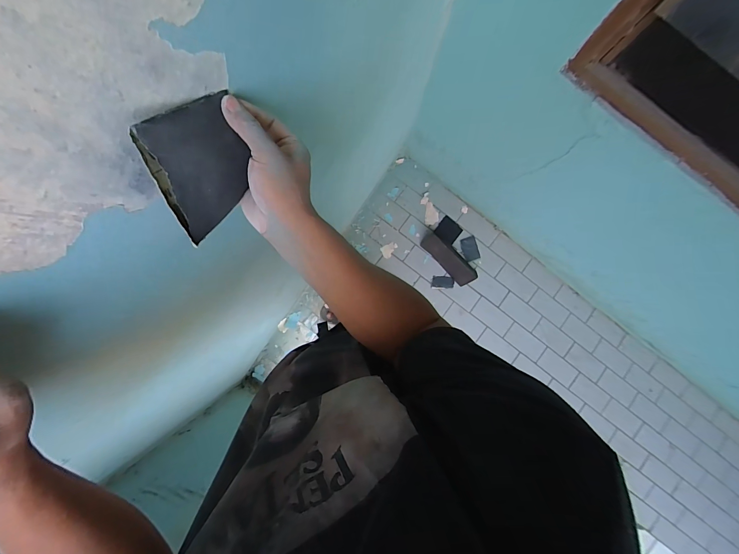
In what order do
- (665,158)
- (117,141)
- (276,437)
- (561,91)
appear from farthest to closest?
1. (561,91)
2. (665,158)
3. (276,437)
4. (117,141)

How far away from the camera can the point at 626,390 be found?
1.52 meters

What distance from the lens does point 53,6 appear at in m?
0.17

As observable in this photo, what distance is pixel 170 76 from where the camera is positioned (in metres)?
0.25

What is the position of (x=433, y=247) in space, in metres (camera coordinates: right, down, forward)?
(0.300, -0.139, 1.528)

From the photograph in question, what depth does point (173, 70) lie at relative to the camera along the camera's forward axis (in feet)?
0.82

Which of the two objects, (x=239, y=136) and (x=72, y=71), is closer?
(x=72, y=71)

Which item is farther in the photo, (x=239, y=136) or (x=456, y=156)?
(x=456, y=156)

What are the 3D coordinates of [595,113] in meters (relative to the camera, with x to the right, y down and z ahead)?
(0.556, -0.403, 0.804)

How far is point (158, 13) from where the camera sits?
0.702ft

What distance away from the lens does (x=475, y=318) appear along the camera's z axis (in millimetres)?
1529

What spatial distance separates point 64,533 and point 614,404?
190.3cm

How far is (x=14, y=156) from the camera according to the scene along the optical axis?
0.19 m

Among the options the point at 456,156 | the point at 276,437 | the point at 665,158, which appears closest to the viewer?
the point at 276,437

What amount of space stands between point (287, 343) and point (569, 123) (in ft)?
4.37

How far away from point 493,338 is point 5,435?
1561mm

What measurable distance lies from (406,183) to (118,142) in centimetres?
140.5

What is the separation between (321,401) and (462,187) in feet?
4.47

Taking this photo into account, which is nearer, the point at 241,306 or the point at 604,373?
the point at 241,306

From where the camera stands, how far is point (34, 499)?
25.7 cm

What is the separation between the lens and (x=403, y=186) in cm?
156.0

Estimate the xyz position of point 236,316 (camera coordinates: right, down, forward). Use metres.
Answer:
(-0.330, 0.097, 0.811)

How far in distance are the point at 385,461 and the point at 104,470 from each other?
0.64m
